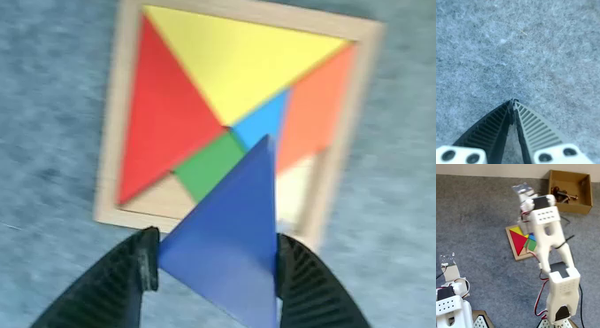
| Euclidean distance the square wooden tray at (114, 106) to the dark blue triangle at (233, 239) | 114mm |
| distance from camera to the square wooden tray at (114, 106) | 198mm |
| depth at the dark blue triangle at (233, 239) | 113mm |
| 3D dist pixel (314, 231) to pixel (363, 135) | 57mm |
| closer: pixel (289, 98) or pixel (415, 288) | pixel (289, 98) |
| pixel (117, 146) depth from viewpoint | 203mm |
